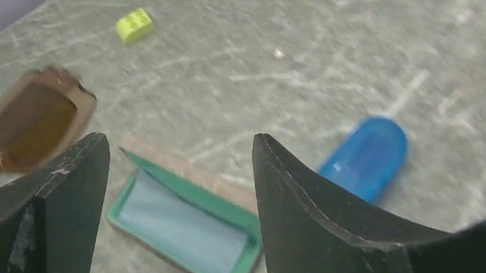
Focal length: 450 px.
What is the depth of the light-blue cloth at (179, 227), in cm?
48.9
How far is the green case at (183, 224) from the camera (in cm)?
48.3
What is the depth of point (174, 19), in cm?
63.1
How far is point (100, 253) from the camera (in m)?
0.472
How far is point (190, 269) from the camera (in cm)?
43.6
